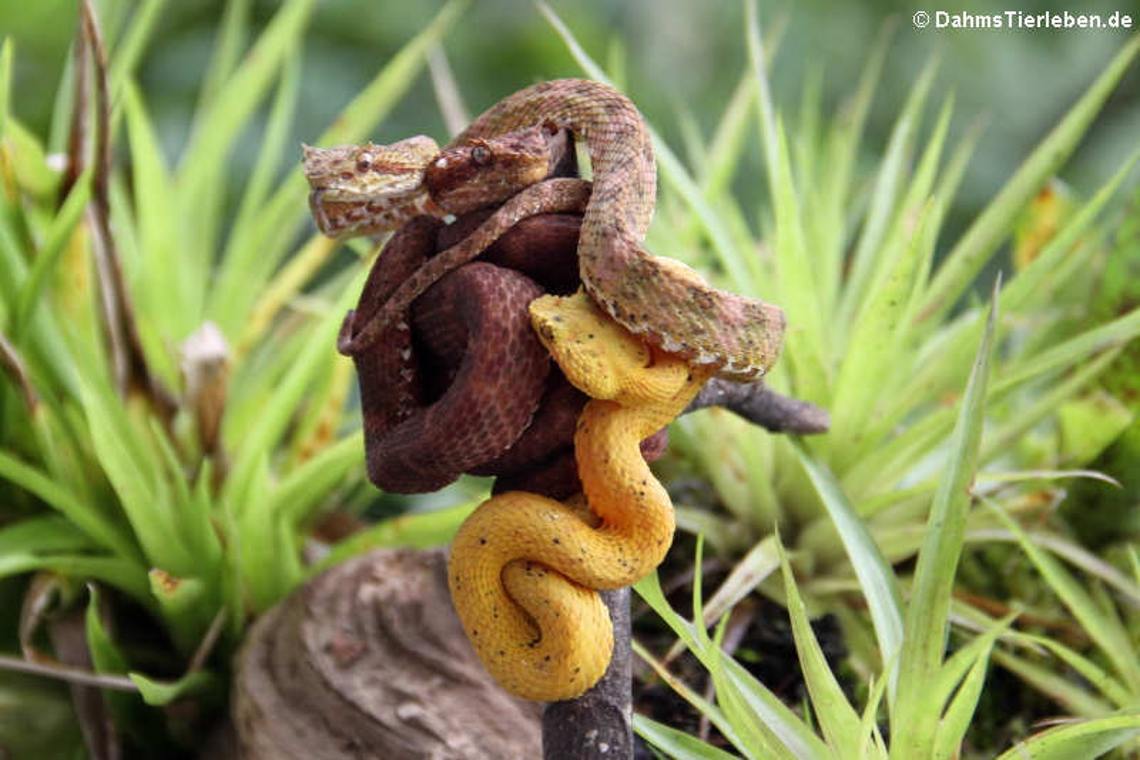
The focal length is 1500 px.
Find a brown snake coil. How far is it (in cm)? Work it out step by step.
Position in the image: (600, 238)
Endpoints: (309, 149), (780, 320)
Apparent size = √((780 − 309)² + (320 − 149)²) = 501 px
Real size ≈ 15.6 cm
Distance from the camera = focal length × real size / apparent size = 1500 × 15.6 / 501 = 46.7 cm
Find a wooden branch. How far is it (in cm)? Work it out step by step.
Position in the image: (599, 703)
Endpoints: (577, 759), (629, 589)
Apparent size = √((629 − 577)² + (759 − 589)²) = 178 px
Real size ≈ 5.8 cm
Distance from the camera = focal length × real size / apparent size = 1500 × 5.8 / 178 = 48.9 cm
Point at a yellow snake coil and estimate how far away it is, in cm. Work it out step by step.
Position in the image: (559, 541)
Endpoints: (516, 692), (630, 335)
Apparent size = √((630 − 516)² + (692 − 335)²) = 375 px
Real size ≈ 11.5 cm
Distance from the camera = focal length × real size / apparent size = 1500 × 11.5 / 375 = 46.0 cm
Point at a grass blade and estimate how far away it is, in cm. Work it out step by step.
Position in the image: (938, 569)
Endpoints: (899, 757), (998, 283)
Apparent size = √((998 − 899)² + (757 − 283)²) = 484 px
Real size ≈ 16.1 cm
Distance from the camera = focal length × real size / apparent size = 1500 × 16.1 / 484 = 49.9 cm
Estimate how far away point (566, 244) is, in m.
0.478
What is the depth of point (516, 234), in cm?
47.7
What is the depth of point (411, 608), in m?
0.623
